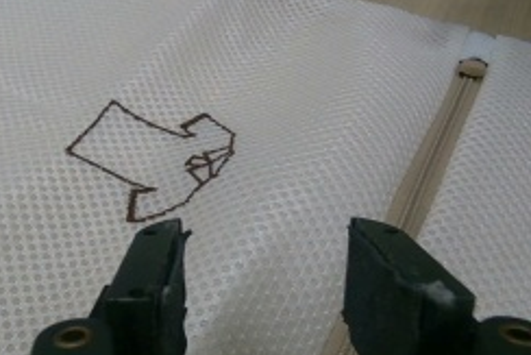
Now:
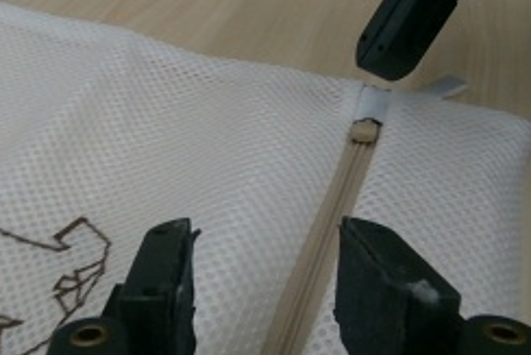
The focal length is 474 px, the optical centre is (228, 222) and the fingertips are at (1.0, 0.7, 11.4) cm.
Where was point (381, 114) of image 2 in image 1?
[487, 56]
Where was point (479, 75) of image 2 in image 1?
out of view
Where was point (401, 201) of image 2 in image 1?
[507, 133]
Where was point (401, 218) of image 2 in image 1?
[507, 148]
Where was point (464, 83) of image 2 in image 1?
out of view
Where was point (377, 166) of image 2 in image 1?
[484, 101]
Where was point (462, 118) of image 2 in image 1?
out of view
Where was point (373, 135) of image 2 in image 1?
[481, 71]
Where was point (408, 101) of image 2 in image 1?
[513, 47]
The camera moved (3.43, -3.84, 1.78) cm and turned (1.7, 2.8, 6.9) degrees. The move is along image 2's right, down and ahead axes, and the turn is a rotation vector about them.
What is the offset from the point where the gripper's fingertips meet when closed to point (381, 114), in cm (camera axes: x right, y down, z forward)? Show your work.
Match in image 1: (487, 56)
Lens distortion: small
With the camera's turn undone = (487, 56) rotated by (-1.7, -2.8, -6.9) degrees = (435, 48)
Disparity in y = 48 - 114 = -66 px
Pixels from centre = 48 - 222 = -174 px
Depth = (focal length * move down - pixels from centre * move ahead) / disparity = (474 * (-3.84) - (-174) * 1.78) / (-66) = (-1820.16 - (-309.72)) / (-66) = -1510.44 / (-66) = 22.9 cm
Right of the camera = (x - centre x) * depth / focal length = (381 - 228) * 22.9 / 474 = 7.4 cm
Down from the camera = (y - centre y) * depth / focal length = (114 - 222) * 22.9 / 474 = -5.2 cm
From the fingertips = (right, down, depth) - fingertips = (7.4, -5.2, 22.9) - (1.0, 0.7, 11.4) = (6.4, -5.9, 11.5) cm
If I closed now, would that point be between the fingertips? no
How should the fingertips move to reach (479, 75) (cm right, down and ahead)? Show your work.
Match in image 1: out of view, so can't triangulate
Depth ≈ 25.9 cm
Right of the camera ≈ 13.9 cm
Down from the camera ≈ -8.1 cm
From the fingertips = (right, down, depth) - fingertips = (13.9, -8.1, 25.9) - (1.0, 0.7, 11.4) = (12.9, -8.8, 14.5) cm
If I closed now, would that point be between the fingertips? no
